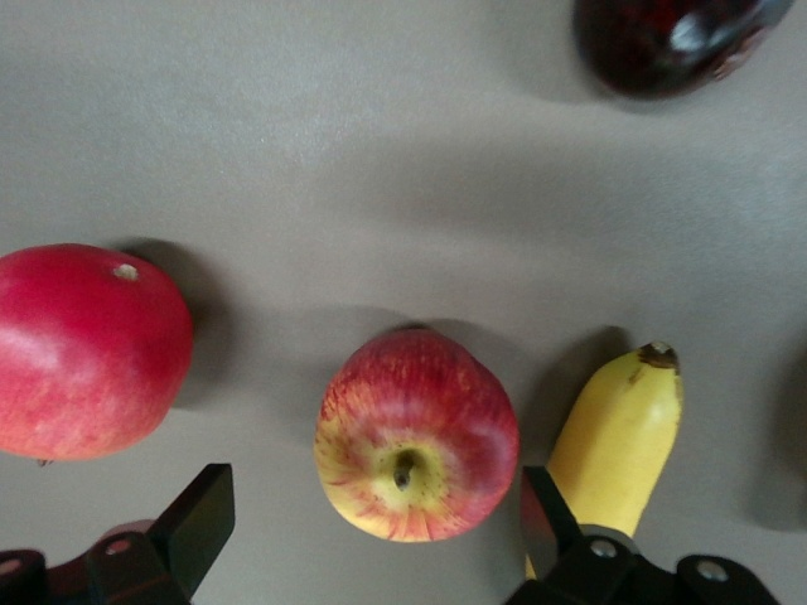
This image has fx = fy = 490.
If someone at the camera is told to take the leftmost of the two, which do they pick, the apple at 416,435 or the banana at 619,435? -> the apple
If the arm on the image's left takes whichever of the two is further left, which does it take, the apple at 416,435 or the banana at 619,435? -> the apple
